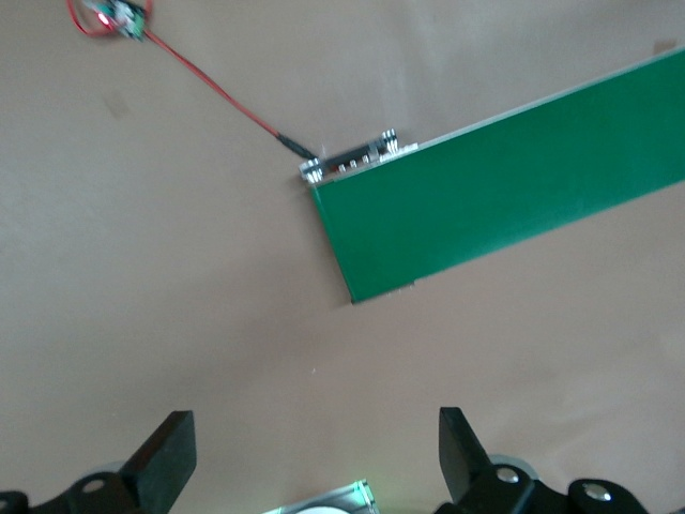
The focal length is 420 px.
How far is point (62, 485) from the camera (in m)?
0.636
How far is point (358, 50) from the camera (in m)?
0.506
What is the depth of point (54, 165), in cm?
52.2
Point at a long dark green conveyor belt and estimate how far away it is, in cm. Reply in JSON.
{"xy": [498, 182], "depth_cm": 48.1}
